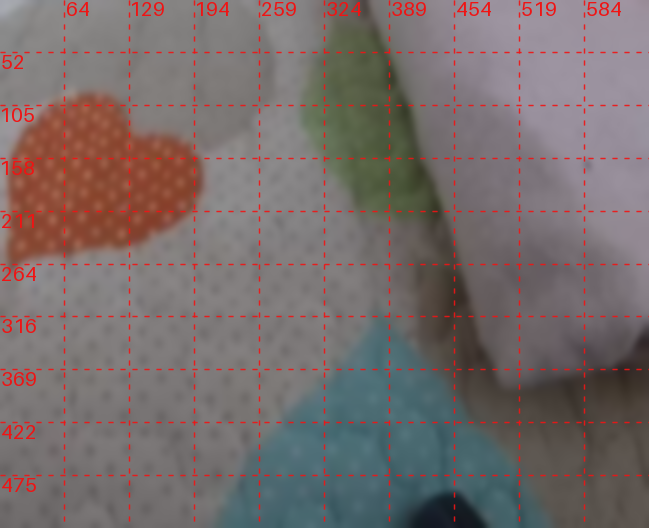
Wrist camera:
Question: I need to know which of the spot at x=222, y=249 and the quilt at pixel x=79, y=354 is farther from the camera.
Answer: the spot at x=222, y=249

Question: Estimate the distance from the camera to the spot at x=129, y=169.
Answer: 15.0 cm

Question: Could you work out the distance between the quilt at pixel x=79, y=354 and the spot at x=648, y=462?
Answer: 14.4 cm

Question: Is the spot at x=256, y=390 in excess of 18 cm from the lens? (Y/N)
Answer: N

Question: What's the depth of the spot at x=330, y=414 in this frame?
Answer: 12.1 cm

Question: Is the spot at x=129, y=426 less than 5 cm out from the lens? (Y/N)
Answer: N

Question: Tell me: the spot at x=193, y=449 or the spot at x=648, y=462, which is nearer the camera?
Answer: the spot at x=193, y=449

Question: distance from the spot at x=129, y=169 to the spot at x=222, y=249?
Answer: 3.6 cm

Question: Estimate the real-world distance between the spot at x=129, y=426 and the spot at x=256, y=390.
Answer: 2.7 cm

